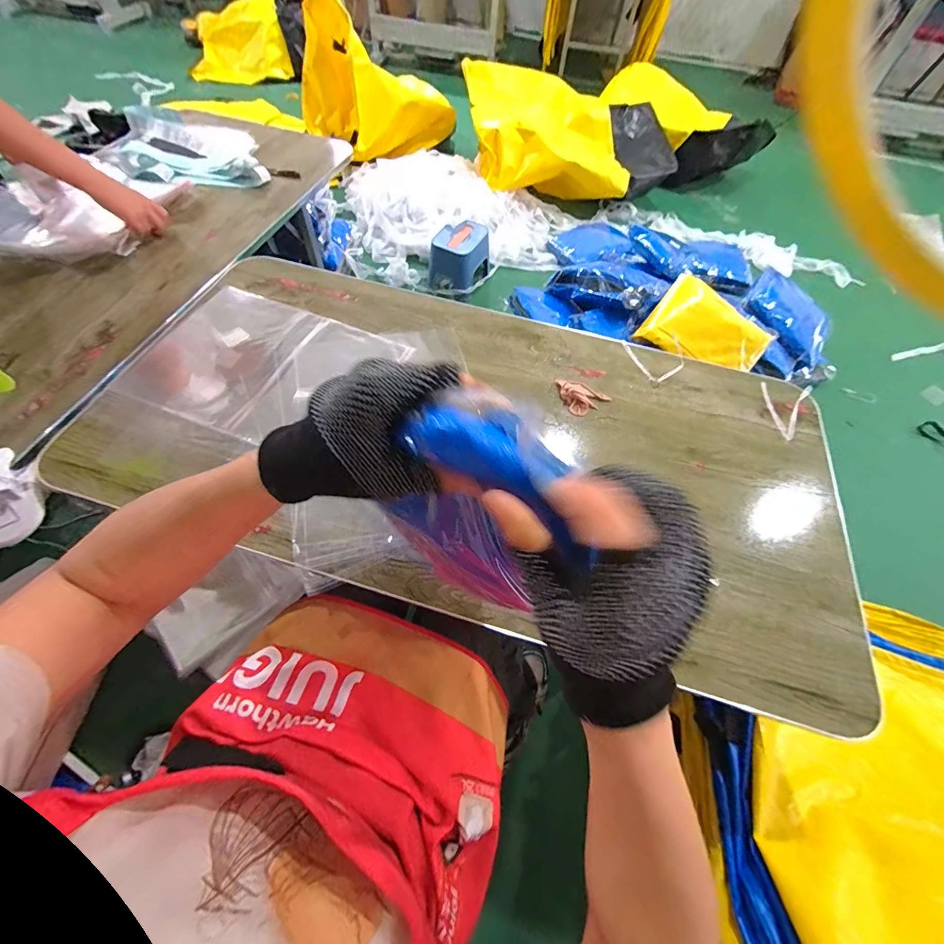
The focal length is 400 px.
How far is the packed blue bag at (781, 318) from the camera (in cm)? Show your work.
Edge pixels: (749, 289), (820, 361)
Real size ≈ 34.8 cm
Apparent size = sqrt((820 - 749)^2 + (361 - 289)^2) = 101 px
Distance from the camera = focal length * real size / apparent size = 400 * 34.8 / 101 = 137.8 cm
